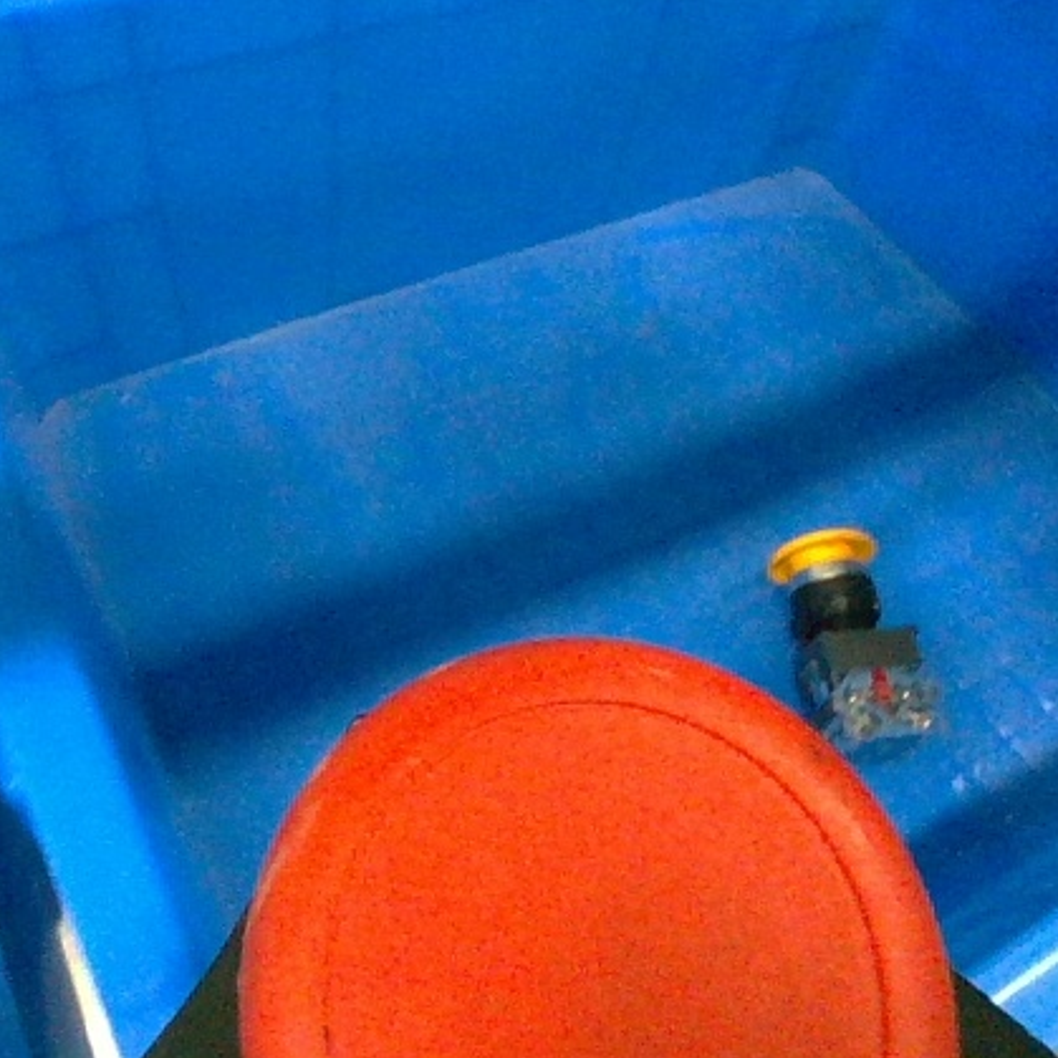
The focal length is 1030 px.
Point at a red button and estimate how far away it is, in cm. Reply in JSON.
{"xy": [592, 917], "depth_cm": 6.3}
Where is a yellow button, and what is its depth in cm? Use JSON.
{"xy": [844, 627], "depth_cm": 35.5}
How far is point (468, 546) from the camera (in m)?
0.385
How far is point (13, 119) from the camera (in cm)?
28.9
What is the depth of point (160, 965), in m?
0.147
